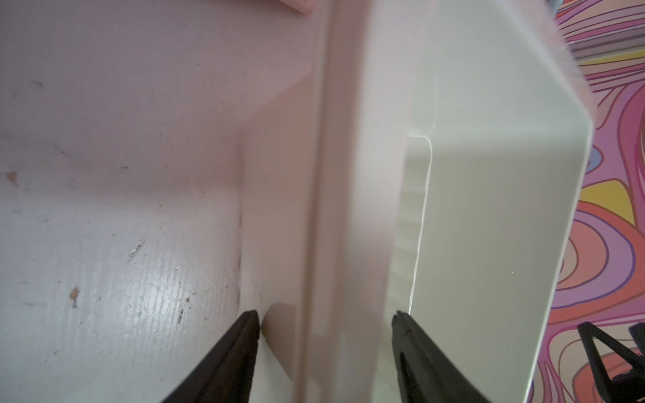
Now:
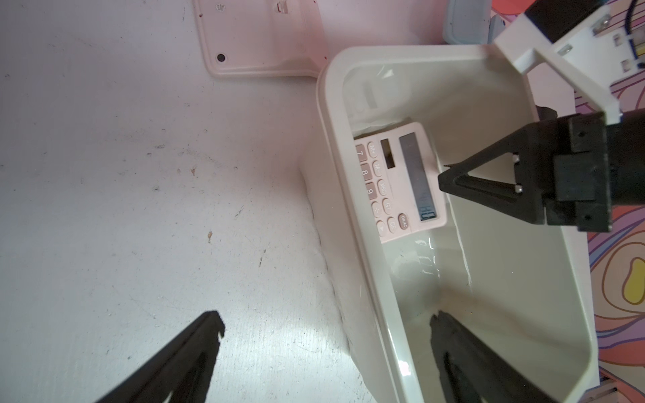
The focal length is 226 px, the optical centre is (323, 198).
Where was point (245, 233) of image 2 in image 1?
[150, 280]
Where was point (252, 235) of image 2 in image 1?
[165, 281]
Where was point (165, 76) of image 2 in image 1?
out of view
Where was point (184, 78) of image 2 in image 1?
out of view
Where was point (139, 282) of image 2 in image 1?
out of view
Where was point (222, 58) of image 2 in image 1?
out of view
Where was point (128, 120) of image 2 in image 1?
out of view
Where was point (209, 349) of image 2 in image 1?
on the gripper
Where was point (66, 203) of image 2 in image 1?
out of view
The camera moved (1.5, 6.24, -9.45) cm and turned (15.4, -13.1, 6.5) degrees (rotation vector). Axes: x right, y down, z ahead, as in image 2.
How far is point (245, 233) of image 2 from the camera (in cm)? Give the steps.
Match in image 1: (150, 280)
Lens distortion: small
Without the rotation = (150, 280) rotated by (-15.4, 13.1, -6.5) degrees = (216, 358)
Parallax in y = 358 - 233 = 125 px
Pixels from centre = 358 - 198 = 160 px
Depth = (focal length × move down - pixels from centre × move ahead) / parallax = (226 × 6.24 - 160 × (-9.45)) / 125 = (1410.24 - (-1512)) / 125 = 2922.24 / 125 = 23.4 cm
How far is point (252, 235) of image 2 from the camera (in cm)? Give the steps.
Match in image 1: (165, 281)
Lens distortion: small
Without the rotation = (165, 281) rotated by (-15.4, 13.1, -6.5) degrees = (229, 359)
Parallax in y = 359 - 235 = 124 px
Pixels from centre = 359 - 198 = 161 px
Depth = (focal length × move down - pixels from centre × move ahead) / parallax = (226 × 6.24 - 161 × (-9.45)) / 124 = (1410.24 - (-1521.45)) / 124 = 2931.69 / 124 = 23.6 cm
